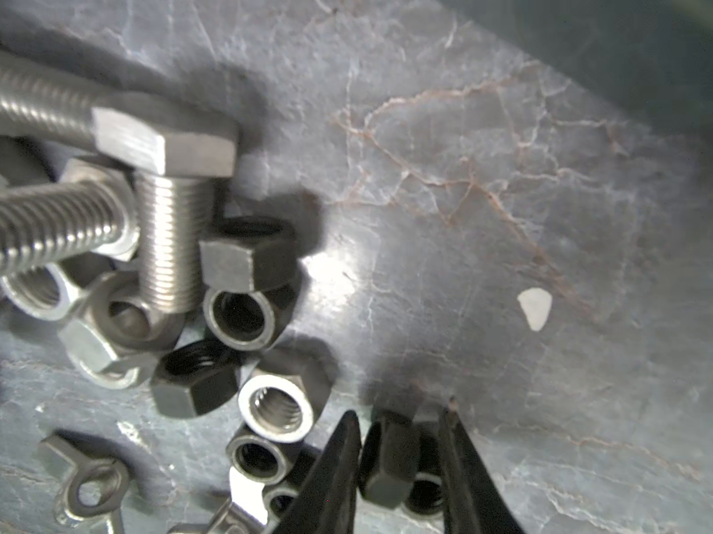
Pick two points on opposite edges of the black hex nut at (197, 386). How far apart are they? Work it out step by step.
Actual span ≈ 2.1 cm
Edge pixels: (185, 346), (206, 413)
Span in pixels = √((206 - 185)² + (413 - 346)²) = 70 px
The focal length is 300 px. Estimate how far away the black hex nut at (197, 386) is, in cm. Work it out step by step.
Depth = focal length × actual span / span in pixels = 300 × 2.1 / 70 = 9.0 cm
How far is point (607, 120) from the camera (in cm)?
6.8
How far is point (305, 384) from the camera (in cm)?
8.9
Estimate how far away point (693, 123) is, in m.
0.065
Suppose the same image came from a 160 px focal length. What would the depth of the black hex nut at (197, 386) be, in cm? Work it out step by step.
Depth = focal length × actual span / span in pixels = 160 × 2.1 / 70 = 4.8 cm
